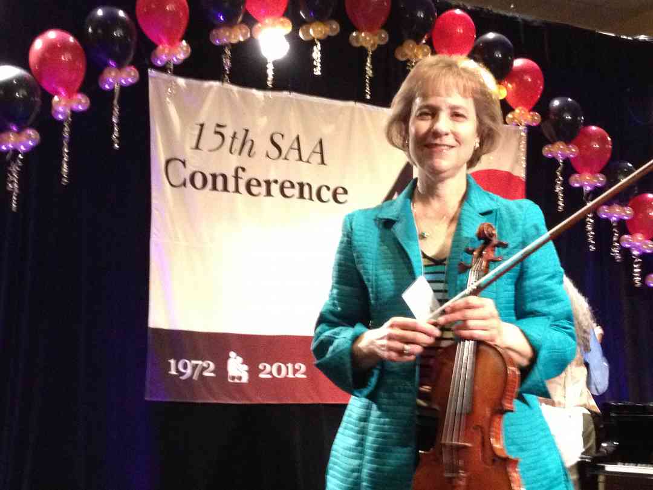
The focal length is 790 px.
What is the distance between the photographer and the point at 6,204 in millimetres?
3871

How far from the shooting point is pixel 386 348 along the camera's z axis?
131cm

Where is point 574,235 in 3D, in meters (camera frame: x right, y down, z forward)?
(1.68, -0.06, 5.35)

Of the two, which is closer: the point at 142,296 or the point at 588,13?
the point at 142,296

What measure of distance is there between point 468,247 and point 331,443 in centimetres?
315

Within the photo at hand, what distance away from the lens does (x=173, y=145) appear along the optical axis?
158 inches

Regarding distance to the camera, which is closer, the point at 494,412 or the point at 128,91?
the point at 494,412

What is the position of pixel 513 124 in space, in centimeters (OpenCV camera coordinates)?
(113, -73, 475)

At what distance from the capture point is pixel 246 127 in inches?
165

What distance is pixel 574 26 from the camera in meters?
5.27

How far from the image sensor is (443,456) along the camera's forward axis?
1.22m

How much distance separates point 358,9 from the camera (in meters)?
3.80

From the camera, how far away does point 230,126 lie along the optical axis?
415 centimetres

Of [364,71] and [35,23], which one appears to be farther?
[364,71]

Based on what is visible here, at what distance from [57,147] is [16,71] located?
950mm

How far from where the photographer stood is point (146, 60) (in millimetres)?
4105

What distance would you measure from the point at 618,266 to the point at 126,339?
11.1ft

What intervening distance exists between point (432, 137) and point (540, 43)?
4.02 metres

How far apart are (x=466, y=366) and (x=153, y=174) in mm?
2965

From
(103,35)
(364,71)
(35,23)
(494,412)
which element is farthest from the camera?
(364,71)

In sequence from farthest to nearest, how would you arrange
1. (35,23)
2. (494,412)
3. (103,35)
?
(35,23) > (103,35) > (494,412)

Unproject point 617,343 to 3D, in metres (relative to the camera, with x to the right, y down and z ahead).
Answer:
(2.01, 0.68, 5.43)

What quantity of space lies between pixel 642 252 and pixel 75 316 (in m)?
3.53
